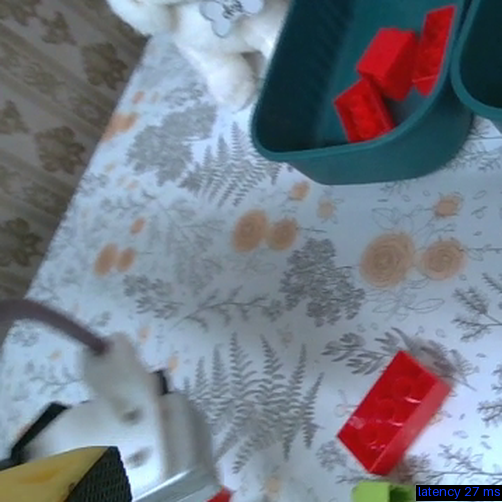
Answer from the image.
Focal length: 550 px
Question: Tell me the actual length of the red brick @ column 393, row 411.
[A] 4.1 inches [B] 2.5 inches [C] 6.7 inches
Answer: B

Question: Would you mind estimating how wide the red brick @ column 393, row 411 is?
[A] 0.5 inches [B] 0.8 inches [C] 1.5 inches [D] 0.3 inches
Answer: C

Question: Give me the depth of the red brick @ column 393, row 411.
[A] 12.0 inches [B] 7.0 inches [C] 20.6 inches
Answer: A

